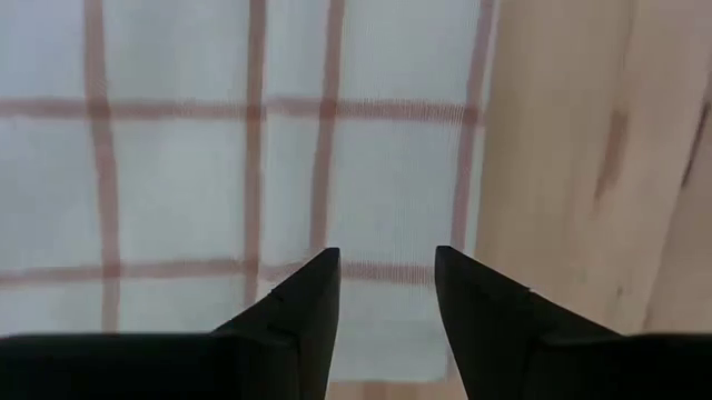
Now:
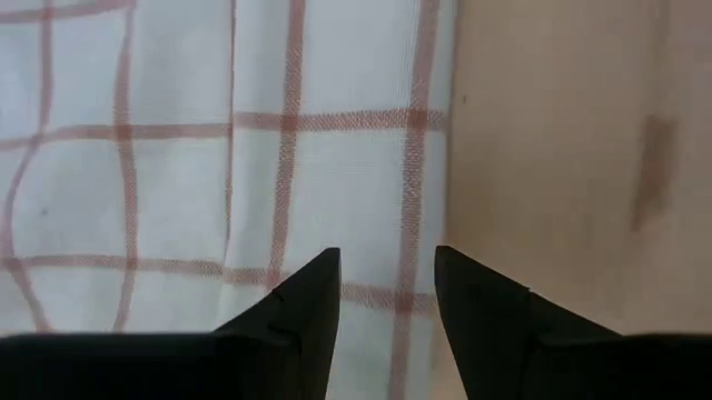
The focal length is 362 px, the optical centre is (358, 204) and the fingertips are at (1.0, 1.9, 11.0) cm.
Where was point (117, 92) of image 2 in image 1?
[87, 62]
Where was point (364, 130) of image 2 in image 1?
[412, 120]
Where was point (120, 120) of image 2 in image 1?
[94, 97]
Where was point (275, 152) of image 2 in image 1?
[312, 140]
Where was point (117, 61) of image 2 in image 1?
[84, 20]
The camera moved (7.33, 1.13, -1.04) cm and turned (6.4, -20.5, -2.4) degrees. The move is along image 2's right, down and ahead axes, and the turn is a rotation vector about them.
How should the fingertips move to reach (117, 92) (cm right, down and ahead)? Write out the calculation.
In image 1: (87, 62)
Lens distortion: small
Without the rotation = (87, 62) rotated by (-6.4, 20.5, 2.4) degrees = (261, 119)
Shift in x = 261 - 117 = 144 px
Pixels from centre = 261 - 358 = -97 px
Depth = (focal length * move right - pixels from centre * move ahead) / shift = (362 * 7.33 - (-97) * (-1.04)) / 144 = (2653.46 - 100.88) / 144 = 2552.58 / 144 = 17.7 cm
Right of the camera: about -12.0 cm
Down from the camera: about -5.5 cm
From the fingertips = (right, down, depth) - fingertips = (-12.0, -5.5, 17.7) - (1.0, 1.9, 11.0) = (-13.0, -7.4, 6.7) cm
Between the fingers? no
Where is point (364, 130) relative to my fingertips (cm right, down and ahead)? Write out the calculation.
In image 1: (412, 120)
Lens distortion: small
Without the rotation = (412, 120) rotated by (-6.4, 20.5, 2.4) degrees = (559, 160)
Shift in x = 559 - 364 = 195 px
Pixels from centre = 559 - 358 = 201 px
Depth = (focal length * move right - pixels from centre * move ahead) / shift = (362 * 7.33 - 201 * (-1.04)) / 195 = (2653.46 - (-209.04)) / 195 = 2862.5 / 195 = 14.7 cm
Right of the camera = (x - centre x) * depth / focal length = (364 - 358) * 14.7 / 362 = 0.2 cm
Down from the camera = (y - centre y) * depth / focal length = (130 - 204) * 14.7 / 362 = -3.0 cm
From the fingertips = (right, down, depth) - fingertips = (0.2, -3.0, 14.7) - (1.0, 1.9, 11.0) = (-0.8, -4.9, 3.7) cm
Between the fingers? no
